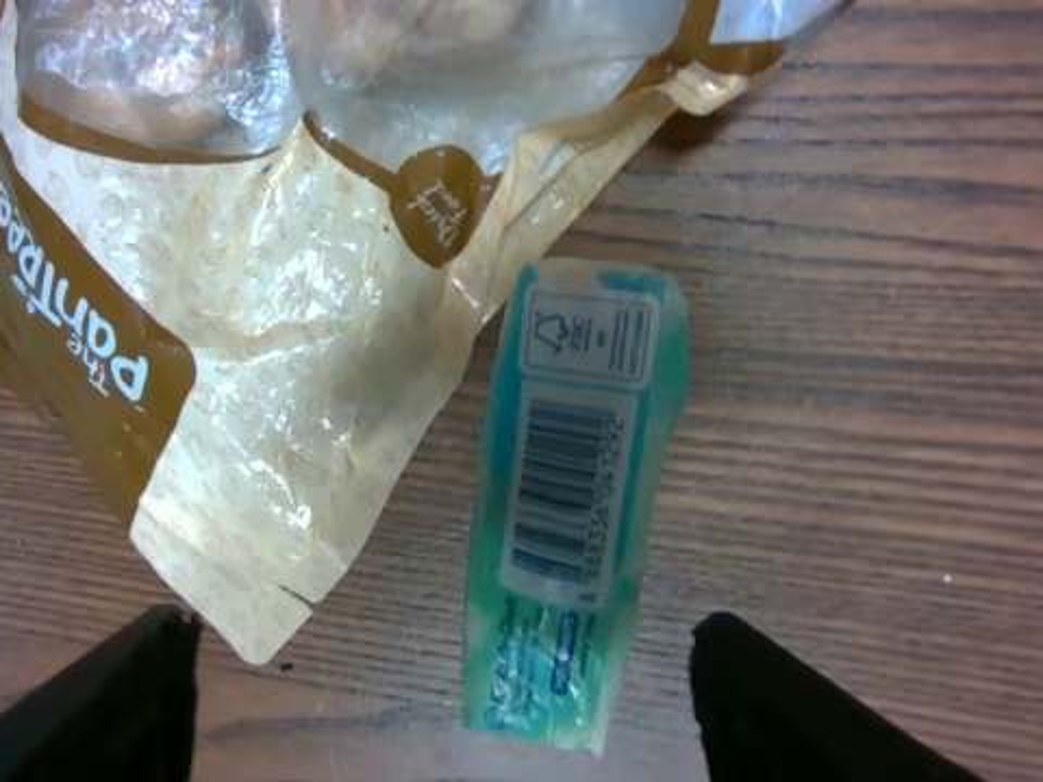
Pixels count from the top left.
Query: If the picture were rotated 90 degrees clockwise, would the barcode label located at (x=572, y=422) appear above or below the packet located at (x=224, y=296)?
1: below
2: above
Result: 1: below
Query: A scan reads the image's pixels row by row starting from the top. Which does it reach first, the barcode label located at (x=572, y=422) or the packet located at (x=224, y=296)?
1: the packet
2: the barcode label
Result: 1: the packet
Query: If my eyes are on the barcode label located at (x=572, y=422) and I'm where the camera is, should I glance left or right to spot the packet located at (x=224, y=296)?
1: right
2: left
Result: 2: left
